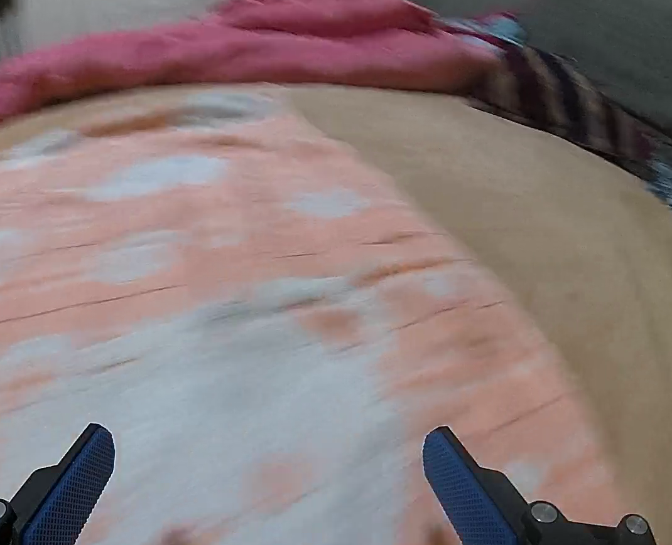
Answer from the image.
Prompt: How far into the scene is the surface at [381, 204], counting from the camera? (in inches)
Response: 12.2 in

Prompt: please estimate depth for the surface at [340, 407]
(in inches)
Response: 6.5 in

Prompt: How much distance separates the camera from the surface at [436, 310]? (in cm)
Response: 21.9 cm

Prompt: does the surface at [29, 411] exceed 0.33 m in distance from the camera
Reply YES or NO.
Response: NO

